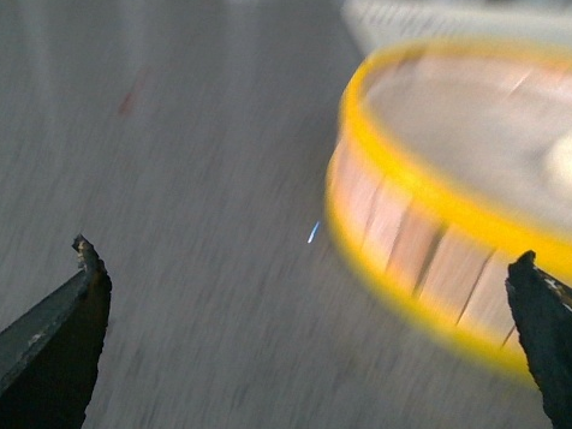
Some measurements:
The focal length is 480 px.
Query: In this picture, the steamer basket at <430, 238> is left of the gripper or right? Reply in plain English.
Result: With the gripper as reference, the steamer basket at <430, 238> sits to the right.
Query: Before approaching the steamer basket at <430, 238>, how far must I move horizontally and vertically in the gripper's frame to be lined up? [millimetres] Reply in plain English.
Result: Aligning the claw with the steamer basket at <430, 238> in the gripper's frame takes 58 mm right and 50 mm down.
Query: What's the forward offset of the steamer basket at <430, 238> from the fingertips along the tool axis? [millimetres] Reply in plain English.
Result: Moving straight along its axis, the tool tip reaches the level of the steamer basket at <430, 238> after 74 mm.
